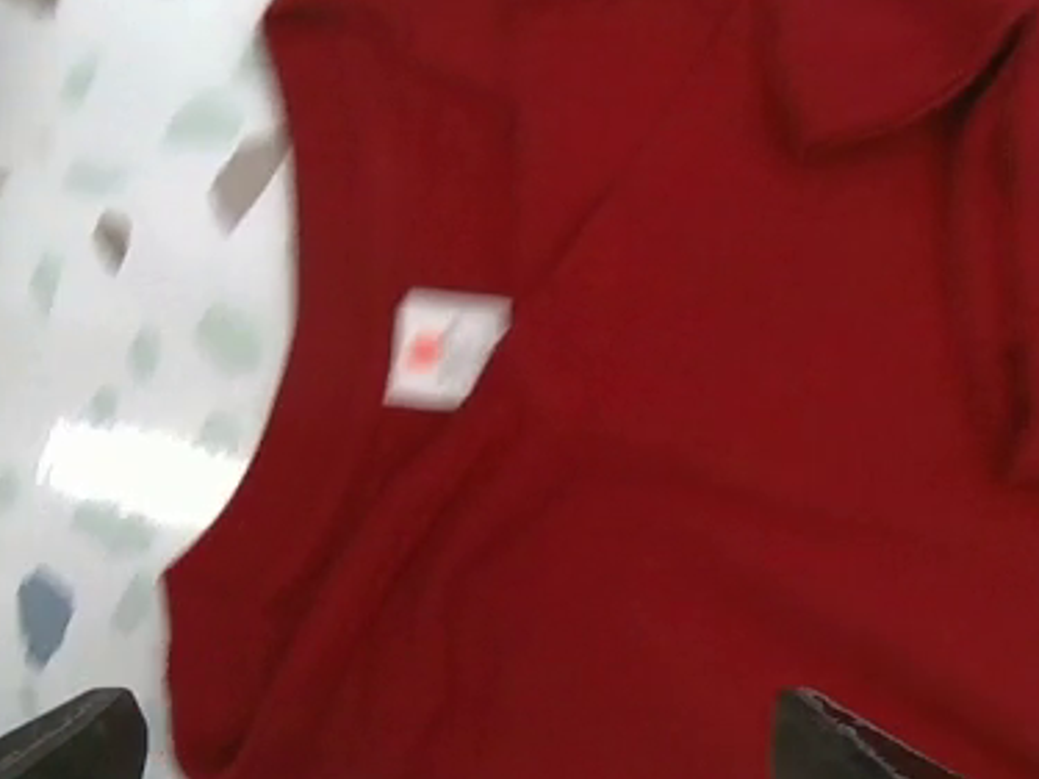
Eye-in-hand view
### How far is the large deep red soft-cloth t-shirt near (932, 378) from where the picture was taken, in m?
0.270 m

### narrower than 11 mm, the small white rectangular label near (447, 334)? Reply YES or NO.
NO

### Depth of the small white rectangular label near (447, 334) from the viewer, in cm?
26.2 cm

